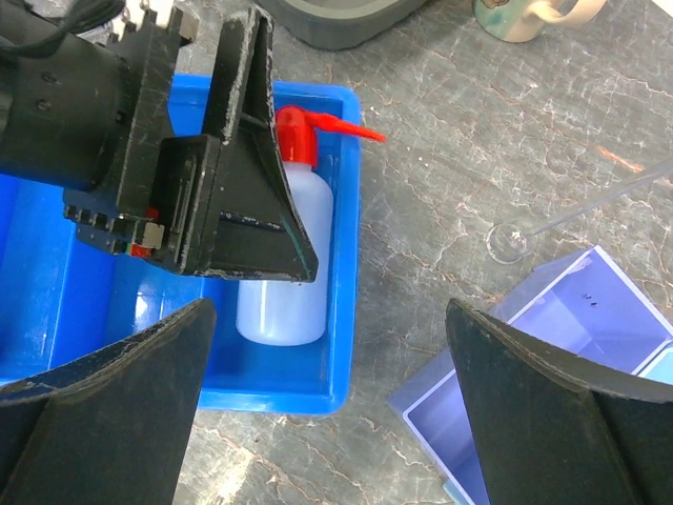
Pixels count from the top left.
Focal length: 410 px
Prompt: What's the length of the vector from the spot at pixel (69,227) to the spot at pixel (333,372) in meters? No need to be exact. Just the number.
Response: 0.23

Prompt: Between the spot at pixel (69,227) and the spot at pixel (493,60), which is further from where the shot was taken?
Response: spot at pixel (493,60)

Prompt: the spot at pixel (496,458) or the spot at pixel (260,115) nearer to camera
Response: spot at pixel (496,458)

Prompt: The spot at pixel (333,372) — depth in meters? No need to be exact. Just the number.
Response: 0.23

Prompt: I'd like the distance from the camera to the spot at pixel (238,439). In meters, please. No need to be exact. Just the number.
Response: 0.29

